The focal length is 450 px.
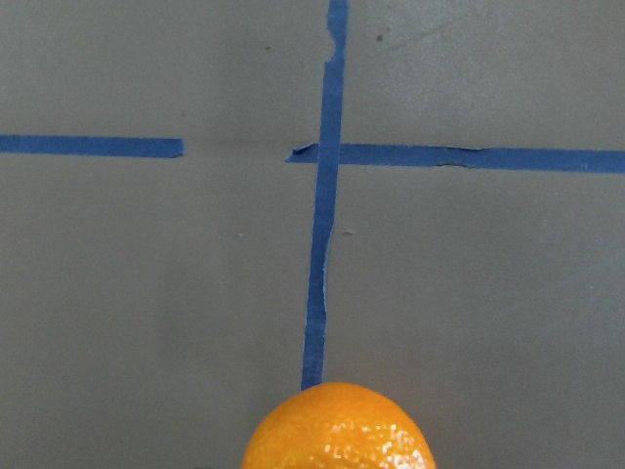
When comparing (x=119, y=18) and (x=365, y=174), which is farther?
(x=119, y=18)

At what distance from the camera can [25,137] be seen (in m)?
0.24

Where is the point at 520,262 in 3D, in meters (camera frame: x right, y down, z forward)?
(0.092, 0.013, 0.201)

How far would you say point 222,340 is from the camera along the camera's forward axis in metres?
0.21

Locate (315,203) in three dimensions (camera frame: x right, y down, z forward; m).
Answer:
(0.001, -0.014, 0.215)

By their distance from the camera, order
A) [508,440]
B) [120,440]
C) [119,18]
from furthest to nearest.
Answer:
[119,18], [120,440], [508,440]

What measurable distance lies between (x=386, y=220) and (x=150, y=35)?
0.15 meters

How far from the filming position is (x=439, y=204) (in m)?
0.21

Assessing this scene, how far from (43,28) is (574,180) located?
0.921ft

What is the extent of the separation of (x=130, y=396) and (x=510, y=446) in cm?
17.5

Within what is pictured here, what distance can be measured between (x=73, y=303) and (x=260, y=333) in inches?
3.81

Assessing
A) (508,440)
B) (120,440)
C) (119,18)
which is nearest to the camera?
(508,440)

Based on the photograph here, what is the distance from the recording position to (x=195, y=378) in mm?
214

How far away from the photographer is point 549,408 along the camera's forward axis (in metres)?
0.19

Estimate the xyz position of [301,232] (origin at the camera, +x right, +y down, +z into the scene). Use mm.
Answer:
(-6, 0, 215)

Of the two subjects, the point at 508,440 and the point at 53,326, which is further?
the point at 53,326

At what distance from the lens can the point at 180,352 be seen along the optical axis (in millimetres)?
216

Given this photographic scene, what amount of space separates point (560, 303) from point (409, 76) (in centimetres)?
12.4

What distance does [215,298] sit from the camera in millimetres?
217

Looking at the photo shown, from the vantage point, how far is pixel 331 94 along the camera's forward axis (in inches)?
8.65

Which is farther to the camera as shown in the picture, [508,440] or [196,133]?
[196,133]

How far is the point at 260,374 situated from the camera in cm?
21.0

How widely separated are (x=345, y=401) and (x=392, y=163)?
10.8 cm
